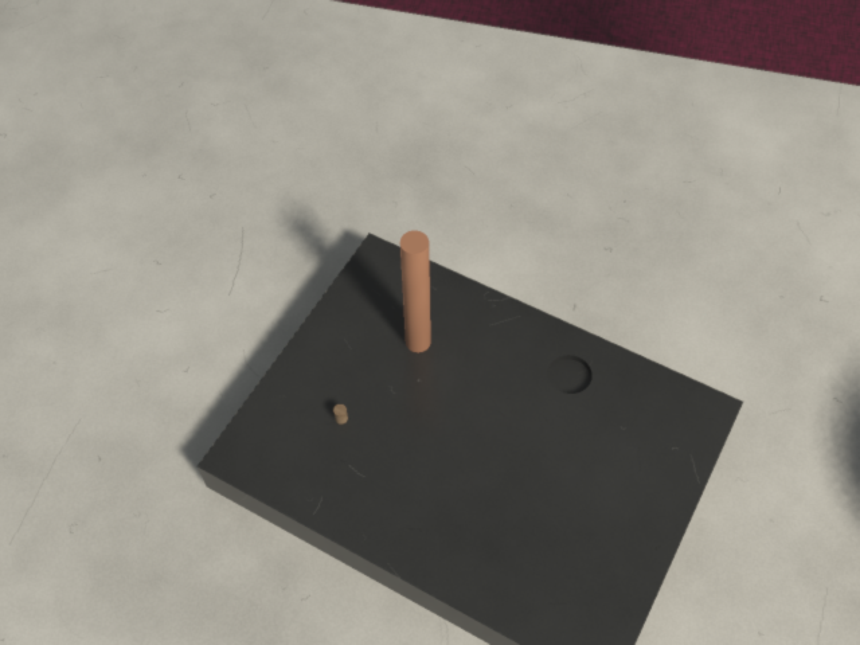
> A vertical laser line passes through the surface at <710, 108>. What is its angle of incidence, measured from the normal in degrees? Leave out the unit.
0
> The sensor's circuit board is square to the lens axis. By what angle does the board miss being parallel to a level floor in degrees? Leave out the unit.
32
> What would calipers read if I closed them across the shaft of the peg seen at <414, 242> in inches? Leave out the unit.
0.4
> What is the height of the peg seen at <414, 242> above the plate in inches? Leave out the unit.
2.4
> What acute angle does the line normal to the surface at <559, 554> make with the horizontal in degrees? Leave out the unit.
90
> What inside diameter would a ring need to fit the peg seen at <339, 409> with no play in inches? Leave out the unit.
0.2
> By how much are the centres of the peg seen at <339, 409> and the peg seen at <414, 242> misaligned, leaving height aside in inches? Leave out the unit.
1.6
